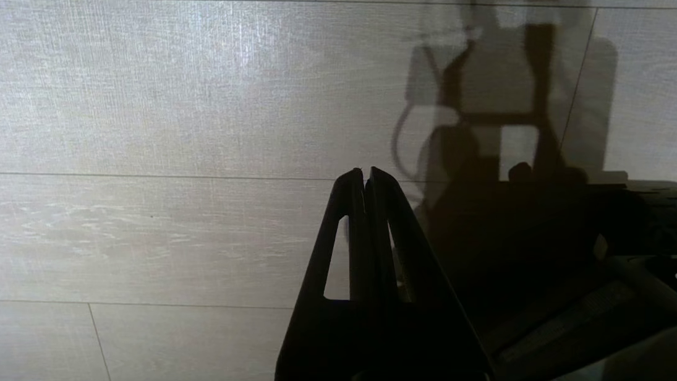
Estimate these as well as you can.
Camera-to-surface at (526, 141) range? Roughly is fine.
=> ~47 cm
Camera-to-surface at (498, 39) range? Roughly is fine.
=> ~43 cm
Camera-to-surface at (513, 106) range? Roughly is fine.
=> ~45 cm
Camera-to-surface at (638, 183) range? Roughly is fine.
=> ~49 cm
